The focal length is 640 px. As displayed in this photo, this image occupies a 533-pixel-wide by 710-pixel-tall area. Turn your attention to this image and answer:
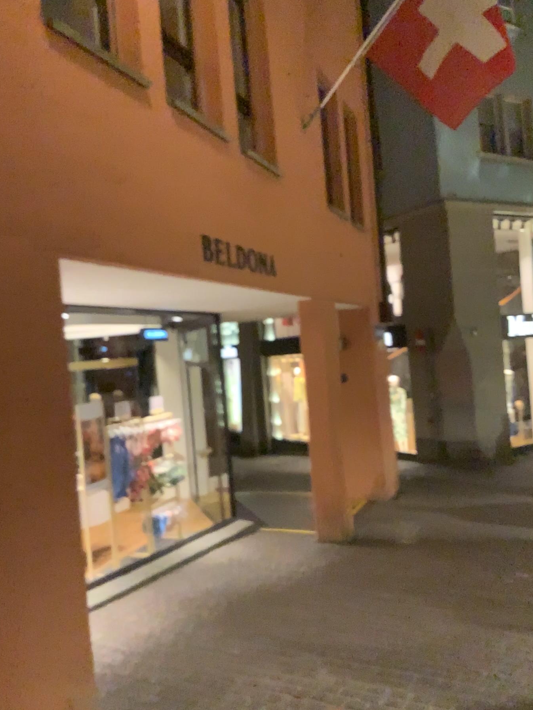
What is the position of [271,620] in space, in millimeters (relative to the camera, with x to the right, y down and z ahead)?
(38, 1807, 4383)

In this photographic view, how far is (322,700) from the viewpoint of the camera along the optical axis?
328cm

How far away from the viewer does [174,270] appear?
3682 millimetres

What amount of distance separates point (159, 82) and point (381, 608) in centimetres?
378

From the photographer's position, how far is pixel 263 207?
486 centimetres

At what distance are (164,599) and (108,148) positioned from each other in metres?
3.30

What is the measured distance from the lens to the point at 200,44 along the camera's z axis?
4513 millimetres

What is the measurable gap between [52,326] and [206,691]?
2109 mm

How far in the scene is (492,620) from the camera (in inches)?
171

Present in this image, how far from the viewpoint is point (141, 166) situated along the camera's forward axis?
3387 mm

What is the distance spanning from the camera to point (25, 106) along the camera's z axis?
8.48 feet

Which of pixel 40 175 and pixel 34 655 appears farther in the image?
pixel 40 175

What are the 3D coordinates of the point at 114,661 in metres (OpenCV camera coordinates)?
(-0.88, 1.78, 3.74)

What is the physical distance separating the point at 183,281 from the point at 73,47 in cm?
147

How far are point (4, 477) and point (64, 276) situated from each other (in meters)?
0.94

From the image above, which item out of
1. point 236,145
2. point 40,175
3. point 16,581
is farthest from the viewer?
point 236,145

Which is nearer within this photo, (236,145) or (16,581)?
(16,581)

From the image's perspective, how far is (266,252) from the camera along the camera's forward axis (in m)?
4.84

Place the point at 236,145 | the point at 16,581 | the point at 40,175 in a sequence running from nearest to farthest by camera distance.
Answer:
1. the point at 16,581
2. the point at 40,175
3. the point at 236,145

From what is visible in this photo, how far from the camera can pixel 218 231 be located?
418cm

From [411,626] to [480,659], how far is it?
22.8 inches

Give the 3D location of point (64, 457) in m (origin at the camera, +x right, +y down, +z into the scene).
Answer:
(-0.83, 0.42, 2.64)
